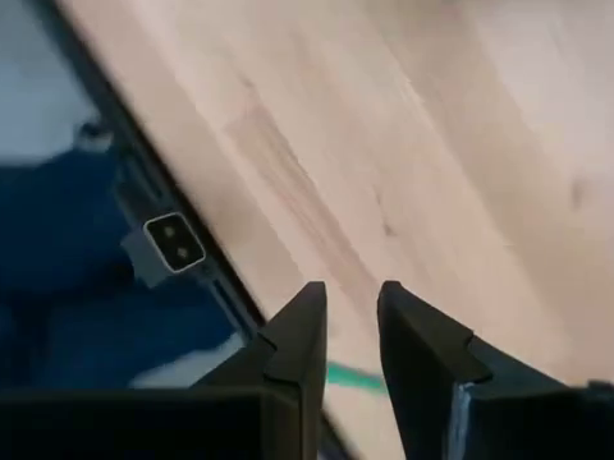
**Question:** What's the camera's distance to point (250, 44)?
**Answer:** roughly 29.5 centimetres

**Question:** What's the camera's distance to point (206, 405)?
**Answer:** roughly 3.3 centimetres

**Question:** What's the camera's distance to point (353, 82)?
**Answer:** roughly 28.1 centimetres

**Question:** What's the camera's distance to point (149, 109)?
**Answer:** roughly 32.9 centimetres

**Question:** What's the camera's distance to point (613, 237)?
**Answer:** roughly 25.7 centimetres

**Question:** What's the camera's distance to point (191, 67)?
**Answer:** roughly 31.1 centimetres

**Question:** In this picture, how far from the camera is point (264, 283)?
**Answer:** roughly 33.5 centimetres

